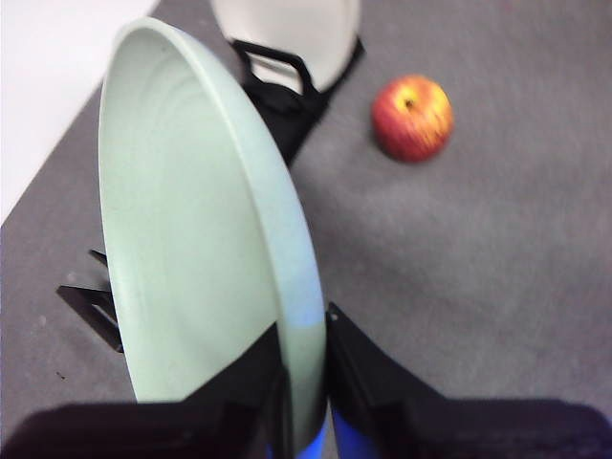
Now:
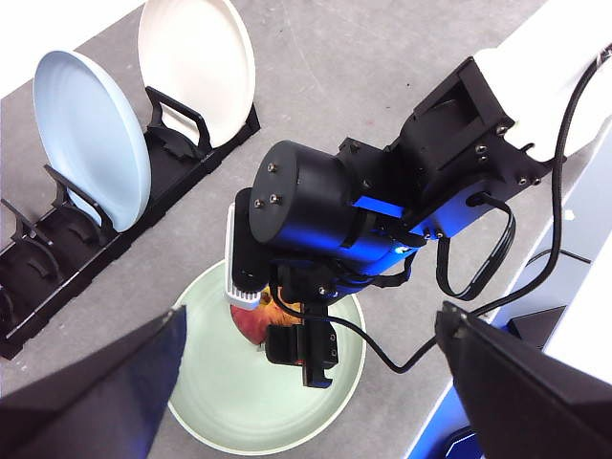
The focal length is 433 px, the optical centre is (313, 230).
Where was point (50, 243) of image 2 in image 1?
hidden
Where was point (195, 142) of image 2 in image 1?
[297, 91]
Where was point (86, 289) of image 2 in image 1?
hidden
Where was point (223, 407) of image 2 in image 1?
hidden
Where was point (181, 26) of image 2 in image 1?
out of view
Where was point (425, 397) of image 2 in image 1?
out of view
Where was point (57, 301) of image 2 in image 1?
hidden
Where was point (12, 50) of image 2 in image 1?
[89, 38]
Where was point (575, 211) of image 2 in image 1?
out of view
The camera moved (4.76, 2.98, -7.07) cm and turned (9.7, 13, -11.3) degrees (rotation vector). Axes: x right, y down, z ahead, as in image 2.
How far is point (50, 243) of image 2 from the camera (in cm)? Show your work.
In image 1: hidden, so can't triangulate
Depth by eye: about 51.1 cm
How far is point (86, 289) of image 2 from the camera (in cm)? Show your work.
In image 1: hidden, so can't triangulate
Depth by eye: about 50.7 cm
